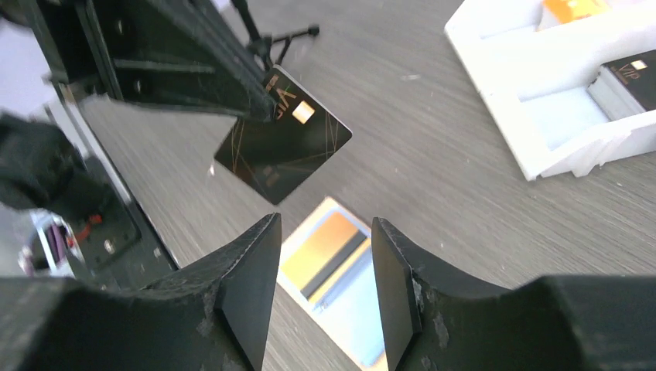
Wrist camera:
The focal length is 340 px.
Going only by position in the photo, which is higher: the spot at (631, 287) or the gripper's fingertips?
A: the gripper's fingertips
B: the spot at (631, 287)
A
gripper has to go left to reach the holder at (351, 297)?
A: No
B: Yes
A
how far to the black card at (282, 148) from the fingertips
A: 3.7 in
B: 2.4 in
B
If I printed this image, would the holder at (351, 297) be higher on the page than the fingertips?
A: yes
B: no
B
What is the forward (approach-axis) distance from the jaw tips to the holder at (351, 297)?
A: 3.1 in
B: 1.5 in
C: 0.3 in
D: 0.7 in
B
